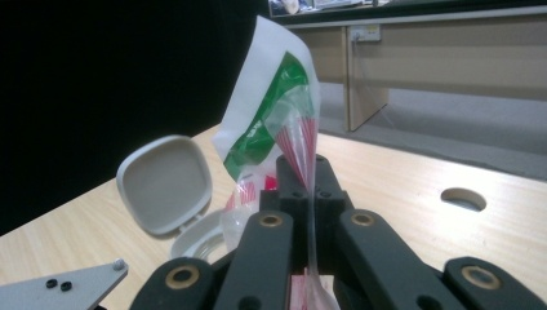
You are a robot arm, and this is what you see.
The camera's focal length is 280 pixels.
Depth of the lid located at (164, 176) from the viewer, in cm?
23.3 cm
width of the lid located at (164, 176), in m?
0.073 m
